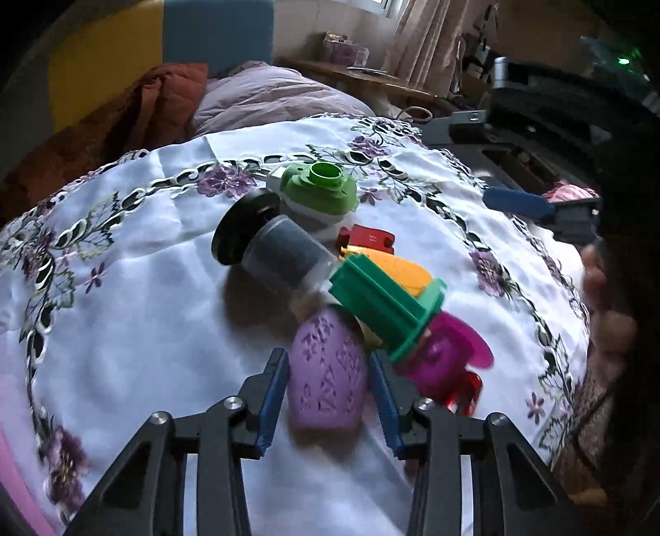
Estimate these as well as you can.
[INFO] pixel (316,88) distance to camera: 41.4 centimetres.
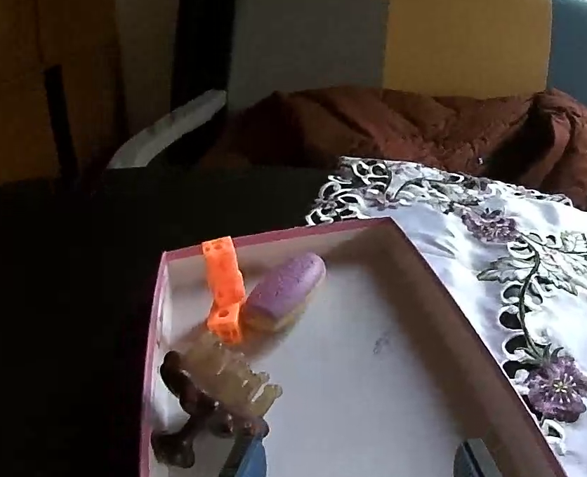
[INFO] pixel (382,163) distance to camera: 48.9 centimetres.
